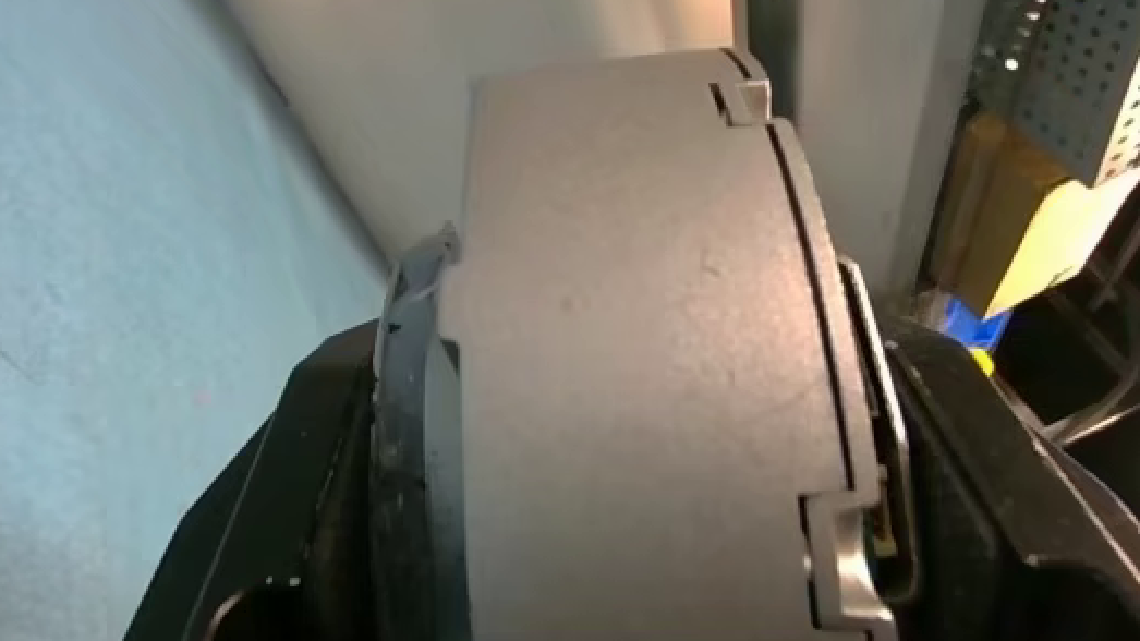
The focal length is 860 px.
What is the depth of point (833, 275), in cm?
7.0
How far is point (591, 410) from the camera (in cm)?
6.4
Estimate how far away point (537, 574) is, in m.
0.06
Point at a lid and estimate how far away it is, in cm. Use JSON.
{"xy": [646, 365], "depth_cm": 6.5}
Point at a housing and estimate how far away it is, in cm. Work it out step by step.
Pixel: (635, 408)
Opposite edges: (462, 428), (863, 385)
Size in the image = √((863 − 462)² + (428 − 385)²) = 403 px
Actual size ≈ 3.1 cm
Depth = focal length × actual size ÷ size in the image = 860 × 3.1 ÷ 403 = 6.6 cm
